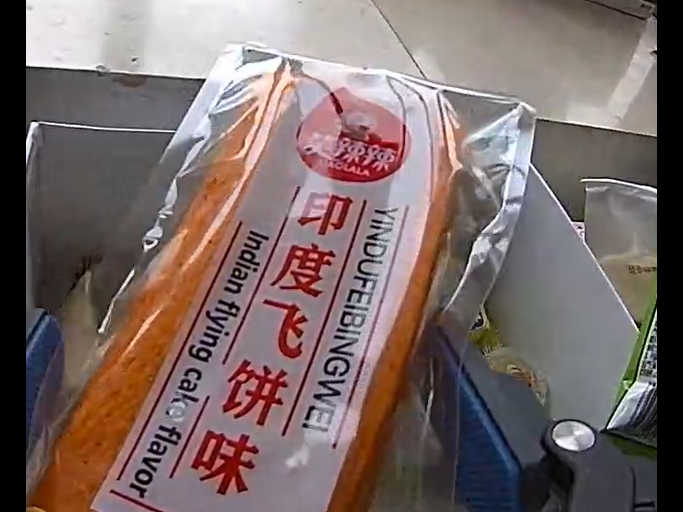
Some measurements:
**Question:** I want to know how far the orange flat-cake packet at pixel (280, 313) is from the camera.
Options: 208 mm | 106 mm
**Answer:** 106 mm

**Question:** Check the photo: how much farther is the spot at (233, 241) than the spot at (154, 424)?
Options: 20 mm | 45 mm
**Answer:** 20 mm

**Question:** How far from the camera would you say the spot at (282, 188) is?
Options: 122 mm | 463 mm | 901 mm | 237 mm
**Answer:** 122 mm

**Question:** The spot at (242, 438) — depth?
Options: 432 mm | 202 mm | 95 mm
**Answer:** 95 mm

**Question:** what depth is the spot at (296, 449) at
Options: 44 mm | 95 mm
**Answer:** 95 mm

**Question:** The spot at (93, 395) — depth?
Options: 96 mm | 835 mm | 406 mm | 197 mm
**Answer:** 96 mm

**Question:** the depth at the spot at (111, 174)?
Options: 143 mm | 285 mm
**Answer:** 285 mm

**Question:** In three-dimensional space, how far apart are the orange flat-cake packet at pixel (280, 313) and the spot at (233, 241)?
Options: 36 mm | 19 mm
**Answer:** 19 mm

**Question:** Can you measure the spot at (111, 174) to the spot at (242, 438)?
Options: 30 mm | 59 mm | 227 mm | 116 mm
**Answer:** 227 mm

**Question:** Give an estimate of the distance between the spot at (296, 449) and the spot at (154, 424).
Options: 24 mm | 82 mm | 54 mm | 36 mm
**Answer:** 24 mm

